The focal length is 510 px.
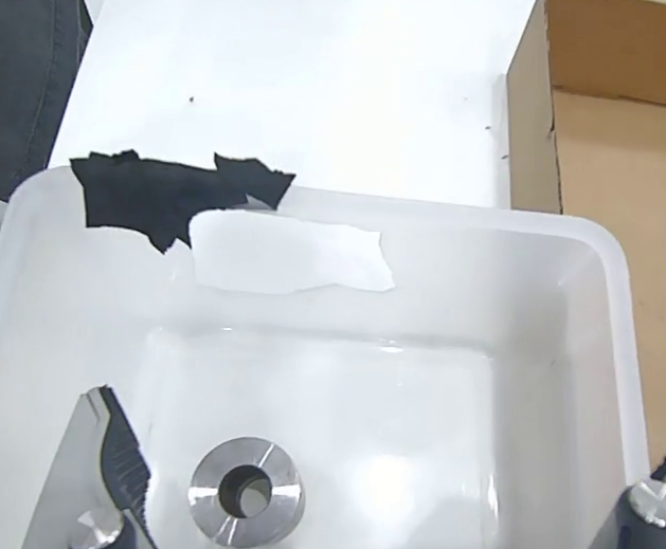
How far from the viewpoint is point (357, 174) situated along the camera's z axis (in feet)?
0.987

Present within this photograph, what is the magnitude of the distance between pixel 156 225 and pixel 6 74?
0.923 feet

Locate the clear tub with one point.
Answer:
[480,221]

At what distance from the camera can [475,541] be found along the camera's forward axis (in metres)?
0.206

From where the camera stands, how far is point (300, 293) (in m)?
0.221

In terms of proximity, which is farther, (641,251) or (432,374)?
(641,251)

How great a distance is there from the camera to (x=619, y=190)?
293 millimetres

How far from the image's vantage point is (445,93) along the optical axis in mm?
330

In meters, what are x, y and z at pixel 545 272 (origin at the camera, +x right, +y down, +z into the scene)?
(0.079, -0.002, 0.186)

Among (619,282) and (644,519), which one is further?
(619,282)

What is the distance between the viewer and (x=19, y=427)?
0.551 ft

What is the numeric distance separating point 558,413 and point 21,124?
1.360 feet

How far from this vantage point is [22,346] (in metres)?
0.165

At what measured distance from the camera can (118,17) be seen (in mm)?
352

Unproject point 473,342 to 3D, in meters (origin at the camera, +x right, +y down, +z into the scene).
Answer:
(0.068, 0.033, 0.243)

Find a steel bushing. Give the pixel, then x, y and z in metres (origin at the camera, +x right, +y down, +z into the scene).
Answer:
[245,490], at (-0.033, 0.077, 0.177)

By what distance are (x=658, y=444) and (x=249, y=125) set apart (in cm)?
28.3

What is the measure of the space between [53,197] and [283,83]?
193 millimetres

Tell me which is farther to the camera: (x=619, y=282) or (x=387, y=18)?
(x=387, y=18)
